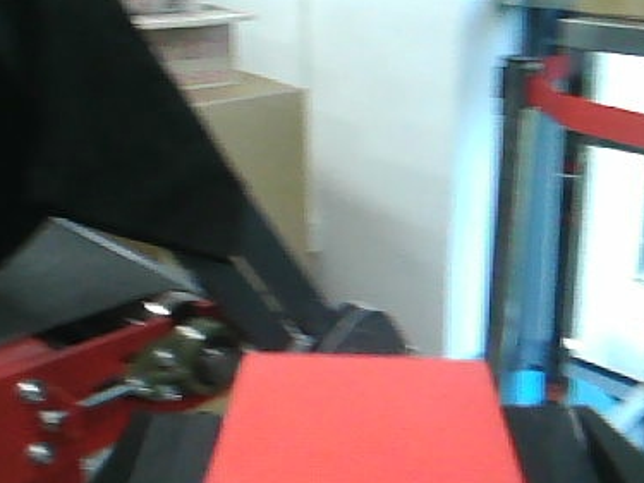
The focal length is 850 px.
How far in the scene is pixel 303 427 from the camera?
86 mm

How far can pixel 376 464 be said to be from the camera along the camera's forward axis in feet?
0.263

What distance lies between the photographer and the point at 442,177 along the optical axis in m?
1.774

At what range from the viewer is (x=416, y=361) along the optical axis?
10.1cm

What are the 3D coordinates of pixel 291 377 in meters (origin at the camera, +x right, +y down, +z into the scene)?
(-0.003, 0.015, 0.094)

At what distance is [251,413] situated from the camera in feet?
0.291

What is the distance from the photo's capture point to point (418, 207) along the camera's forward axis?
72.78 inches

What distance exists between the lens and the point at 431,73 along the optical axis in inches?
68.53

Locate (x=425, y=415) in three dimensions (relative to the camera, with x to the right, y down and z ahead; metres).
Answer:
(0.011, 0.018, 0.088)

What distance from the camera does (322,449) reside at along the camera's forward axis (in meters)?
0.082

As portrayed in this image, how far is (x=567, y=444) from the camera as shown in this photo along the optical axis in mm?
91
